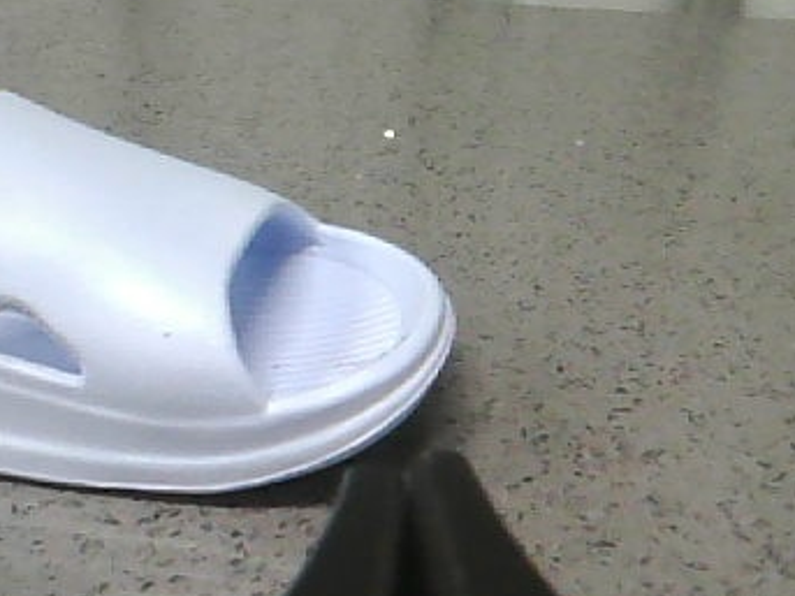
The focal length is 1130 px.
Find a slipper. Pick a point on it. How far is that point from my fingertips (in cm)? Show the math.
Where the fingertips would meet: pixel (416, 544), depth ≈ 11.7 cm
Slipper: pixel (38, 295), depth ≈ 23.1 cm
Ahead = object depth − fingertip depth = 23.1 − 11.7 = 11.4 cm
Right of the fingertips ≈ -7.6 cm
Down from the fingertips ≈ -2.0 cm
Straight-line distance = √(ahead² + right² + down²) = √(11.4² + (-7.6)² + (-2.0)²) = 13.8 cm
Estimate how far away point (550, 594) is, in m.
0.086
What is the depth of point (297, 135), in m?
0.427
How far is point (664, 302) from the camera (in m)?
0.324
